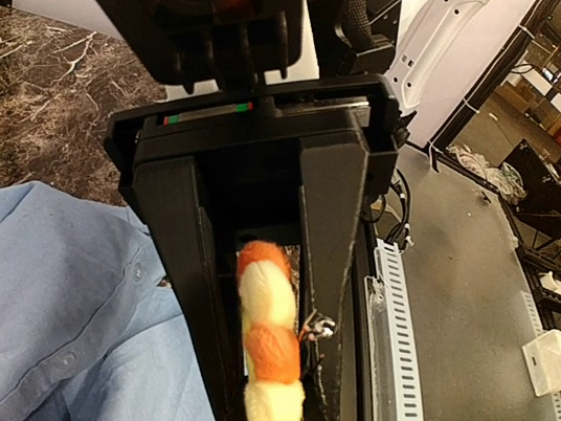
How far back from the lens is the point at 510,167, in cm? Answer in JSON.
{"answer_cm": 320.8}

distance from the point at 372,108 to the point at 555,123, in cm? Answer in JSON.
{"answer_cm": 580.9}

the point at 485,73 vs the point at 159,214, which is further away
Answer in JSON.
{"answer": "point at 485,73"}

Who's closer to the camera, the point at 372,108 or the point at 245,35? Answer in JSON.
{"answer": "point at 245,35"}

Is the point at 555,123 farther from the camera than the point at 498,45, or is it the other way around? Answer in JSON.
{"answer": "point at 555,123"}

